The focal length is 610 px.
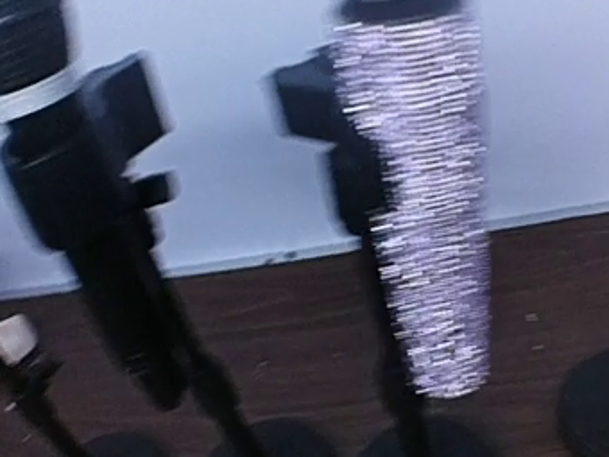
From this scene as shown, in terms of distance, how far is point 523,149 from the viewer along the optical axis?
0.589 m

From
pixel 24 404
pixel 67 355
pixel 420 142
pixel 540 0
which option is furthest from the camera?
pixel 67 355

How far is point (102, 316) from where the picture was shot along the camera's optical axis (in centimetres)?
25.6

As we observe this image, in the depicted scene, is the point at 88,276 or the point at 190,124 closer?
the point at 88,276

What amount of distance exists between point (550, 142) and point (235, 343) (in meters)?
0.374

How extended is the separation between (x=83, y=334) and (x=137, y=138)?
1.442 ft

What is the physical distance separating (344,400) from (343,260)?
0.182 metres

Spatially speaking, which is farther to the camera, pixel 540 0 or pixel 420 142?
pixel 540 0

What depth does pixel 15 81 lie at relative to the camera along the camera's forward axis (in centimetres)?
19.0

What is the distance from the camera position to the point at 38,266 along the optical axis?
0.734 meters

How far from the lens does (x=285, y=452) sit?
0.442 metres

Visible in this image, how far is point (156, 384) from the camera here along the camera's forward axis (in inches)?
11.09

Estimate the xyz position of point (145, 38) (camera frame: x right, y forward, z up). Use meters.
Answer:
(-0.155, 0.551, 0.178)

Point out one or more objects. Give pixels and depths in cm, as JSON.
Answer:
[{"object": "black mic", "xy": [70, 147], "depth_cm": 20.8}, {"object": "glitter mic", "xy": [418, 185], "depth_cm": 18.8}]

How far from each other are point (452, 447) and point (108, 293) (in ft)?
0.915

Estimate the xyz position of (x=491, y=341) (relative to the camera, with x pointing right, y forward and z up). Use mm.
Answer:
(162, 507, -100)

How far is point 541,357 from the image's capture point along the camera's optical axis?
1.539 ft

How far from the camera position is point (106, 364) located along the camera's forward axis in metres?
0.589
